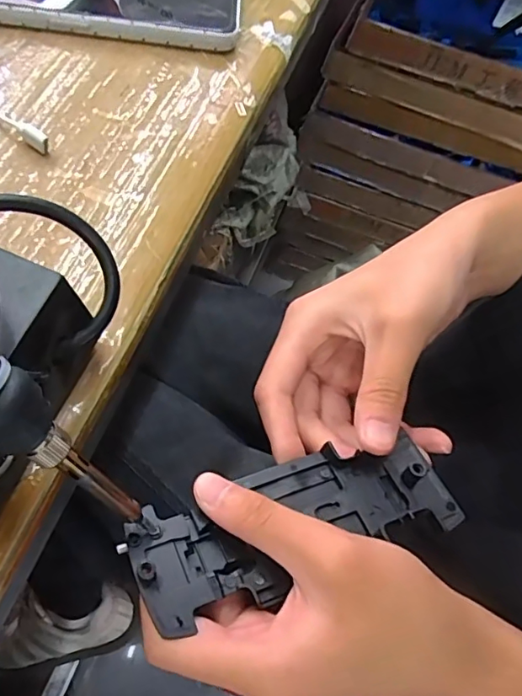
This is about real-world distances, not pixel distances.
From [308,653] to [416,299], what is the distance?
0.140 meters

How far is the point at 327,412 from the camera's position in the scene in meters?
0.254

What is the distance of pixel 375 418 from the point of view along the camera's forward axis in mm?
220

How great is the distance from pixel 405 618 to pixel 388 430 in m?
0.069

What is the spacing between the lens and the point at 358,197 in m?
1.066

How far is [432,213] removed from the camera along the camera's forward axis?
105.7 centimetres

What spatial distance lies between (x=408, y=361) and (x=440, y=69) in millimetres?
794

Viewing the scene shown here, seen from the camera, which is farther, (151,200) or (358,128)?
(358,128)

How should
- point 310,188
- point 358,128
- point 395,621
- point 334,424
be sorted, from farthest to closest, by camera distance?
point 310,188, point 358,128, point 334,424, point 395,621

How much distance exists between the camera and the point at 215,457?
1.258ft

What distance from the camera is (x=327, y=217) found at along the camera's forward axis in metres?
1.115

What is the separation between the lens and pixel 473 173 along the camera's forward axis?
3.213 feet

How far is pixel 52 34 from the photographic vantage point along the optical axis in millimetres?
307

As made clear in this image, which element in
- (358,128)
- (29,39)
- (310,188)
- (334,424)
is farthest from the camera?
(310,188)

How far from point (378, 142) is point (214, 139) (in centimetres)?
75.9

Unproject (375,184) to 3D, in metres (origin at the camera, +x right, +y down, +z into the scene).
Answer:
(0.192, -0.291, 1.034)

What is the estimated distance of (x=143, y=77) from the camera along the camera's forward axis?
0.322m

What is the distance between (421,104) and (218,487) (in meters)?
0.894

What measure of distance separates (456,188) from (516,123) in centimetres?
12.2

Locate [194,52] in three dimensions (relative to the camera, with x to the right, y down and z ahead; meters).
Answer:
(-0.044, -0.177, 0.328)

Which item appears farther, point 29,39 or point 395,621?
point 29,39

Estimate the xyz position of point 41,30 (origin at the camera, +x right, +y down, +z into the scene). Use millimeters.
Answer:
(-133, -188, 307)

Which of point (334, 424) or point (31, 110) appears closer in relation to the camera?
point (334, 424)
